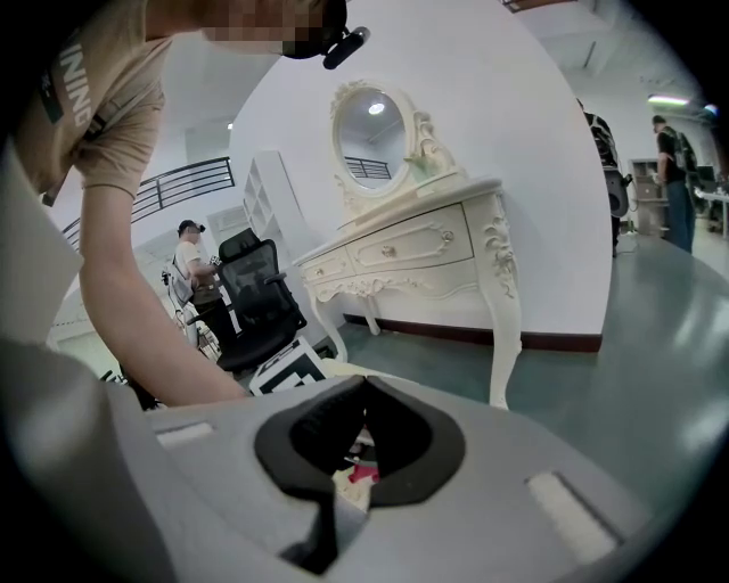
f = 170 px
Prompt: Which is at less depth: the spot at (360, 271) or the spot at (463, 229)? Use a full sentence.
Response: Comparing the spot at (360, 271) with the spot at (463, 229), the nearer to the camera is the spot at (463, 229).

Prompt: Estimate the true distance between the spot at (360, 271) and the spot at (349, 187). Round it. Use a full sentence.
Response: Measured in 3D, the distance from the spot at (360, 271) to the spot at (349, 187) is 67 cm.

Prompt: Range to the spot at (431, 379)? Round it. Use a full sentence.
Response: By my estimate, the spot at (431, 379) is 82 cm from the camera.

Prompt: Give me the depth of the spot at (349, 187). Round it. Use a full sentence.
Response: In this image, the depth of the spot at (349, 187) is roughly 96 cm.

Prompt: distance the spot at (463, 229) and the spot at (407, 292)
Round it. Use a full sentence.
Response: The 3D distance between the spot at (463, 229) and the spot at (407, 292) comes to 23 cm.

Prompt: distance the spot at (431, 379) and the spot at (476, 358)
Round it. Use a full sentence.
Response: The spot at (431, 379) and the spot at (476, 358) are 28 cm apart.

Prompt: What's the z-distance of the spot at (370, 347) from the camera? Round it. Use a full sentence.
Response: Relative to the camera, the spot at (370, 347) sits at a depth of 128 cm.

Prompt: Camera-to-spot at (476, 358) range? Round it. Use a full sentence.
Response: The spot at (476, 358) has a depth from the camera of 80 cm.

